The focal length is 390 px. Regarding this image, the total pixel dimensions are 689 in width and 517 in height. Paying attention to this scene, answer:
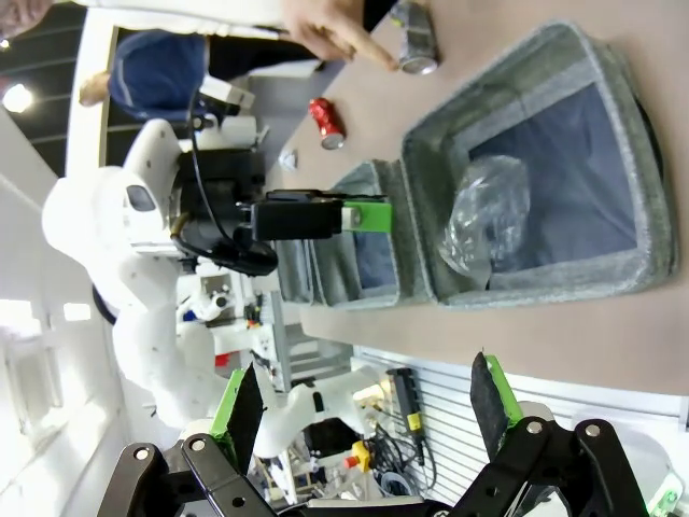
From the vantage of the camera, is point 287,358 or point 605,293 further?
point 287,358

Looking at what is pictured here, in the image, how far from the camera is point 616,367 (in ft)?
1.034

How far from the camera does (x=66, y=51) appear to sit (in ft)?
12.871

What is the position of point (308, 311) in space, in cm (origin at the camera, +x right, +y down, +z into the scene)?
(-10.3, 12.9, 116.3)

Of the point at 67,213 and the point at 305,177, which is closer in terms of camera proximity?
the point at 67,213

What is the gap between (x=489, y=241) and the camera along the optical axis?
45.4 cm

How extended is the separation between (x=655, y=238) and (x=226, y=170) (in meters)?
0.340

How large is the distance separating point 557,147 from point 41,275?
12.518ft

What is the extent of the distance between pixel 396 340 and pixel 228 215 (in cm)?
47.8

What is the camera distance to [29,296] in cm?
246.4

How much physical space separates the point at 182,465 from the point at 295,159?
110.3 cm

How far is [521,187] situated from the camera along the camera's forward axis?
1.312 feet

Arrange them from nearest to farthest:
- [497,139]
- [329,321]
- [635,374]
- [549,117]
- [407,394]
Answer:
[635,374], [549,117], [497,139], [407,394], [329,321]

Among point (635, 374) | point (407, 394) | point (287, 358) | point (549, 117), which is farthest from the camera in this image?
point (287, 358)

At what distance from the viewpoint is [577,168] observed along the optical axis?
0.334 m

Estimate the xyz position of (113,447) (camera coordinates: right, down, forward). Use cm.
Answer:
(-278.3, 216.9, 386.2)

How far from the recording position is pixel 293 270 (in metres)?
1.151

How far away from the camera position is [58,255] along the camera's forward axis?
331.3cm

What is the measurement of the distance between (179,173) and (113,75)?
2.252m

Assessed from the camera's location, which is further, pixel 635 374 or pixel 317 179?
pixel 317 179

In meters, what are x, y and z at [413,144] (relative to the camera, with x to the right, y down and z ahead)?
(0.089, -0.156, 0.476)

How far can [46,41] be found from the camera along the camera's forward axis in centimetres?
364.9

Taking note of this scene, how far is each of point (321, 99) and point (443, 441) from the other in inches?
32.76
